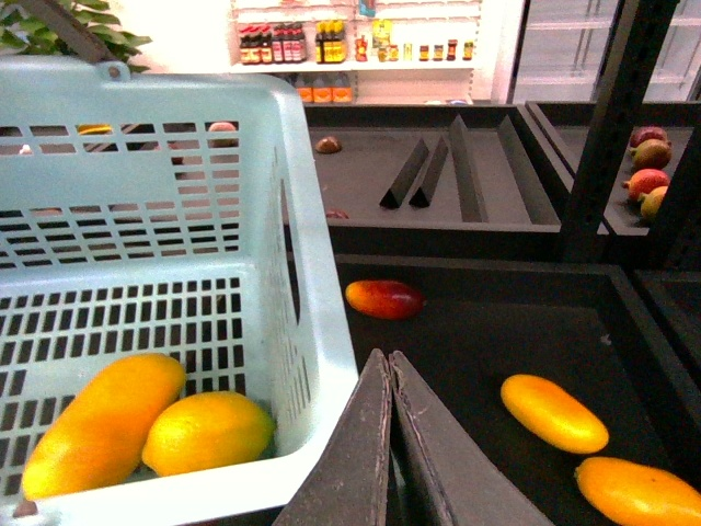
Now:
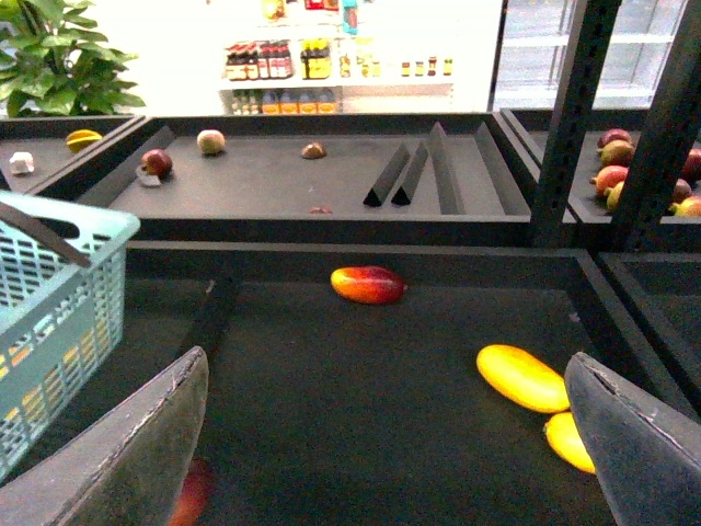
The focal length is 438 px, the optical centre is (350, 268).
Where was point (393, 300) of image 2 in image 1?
[411, 316]
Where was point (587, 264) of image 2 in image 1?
[622, 284]
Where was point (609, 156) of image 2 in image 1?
[643, 156]
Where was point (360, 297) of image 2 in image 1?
[376, 312]
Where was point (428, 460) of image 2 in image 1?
hidden
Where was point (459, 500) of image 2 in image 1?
out of view
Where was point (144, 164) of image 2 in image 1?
hidden
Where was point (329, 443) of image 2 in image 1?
hidden
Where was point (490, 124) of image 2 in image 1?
[514, 118]
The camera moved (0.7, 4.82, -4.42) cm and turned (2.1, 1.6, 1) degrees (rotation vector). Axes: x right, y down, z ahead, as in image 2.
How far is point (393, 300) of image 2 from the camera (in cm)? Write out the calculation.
In image 1: (411, 316)
Lens distortion: small
Without the rotation = (411, 316) rotated by (-2.1, -1.6, -1) degrees = (400, 331)
Disparity in y = 331 - 300 = 31 px
Pixels from centre = 331 - 268 = 63 px
Depth = (focal length × move down - pixels from centre × move ahead) / disparity = (438 × 4.82 - 63 × (-4.42)) / 31 = (2111.16 - (-278.46)) / 31 = 2389.62 / 31 = 77.1 cm
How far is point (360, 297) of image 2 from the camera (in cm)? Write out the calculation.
In image 1: (376, 312)
Lens distortion: small
Without the rotation = (376, 312) rotated by (-2.1, -1.6, -1) degrees = (365, 328)
Disparity in y = 328 - 297 = 31 px
Pixels from centre = 328 - 268 = 60 px
Depth = (focal length × move down - pixels from centre × move ahead) / disparity = (438 × 4.82 - 60 × (-4.42)) / 31 = (2111.16 - (-265.2)) / 31 = 2376.36 / 31 = 76.7 cm
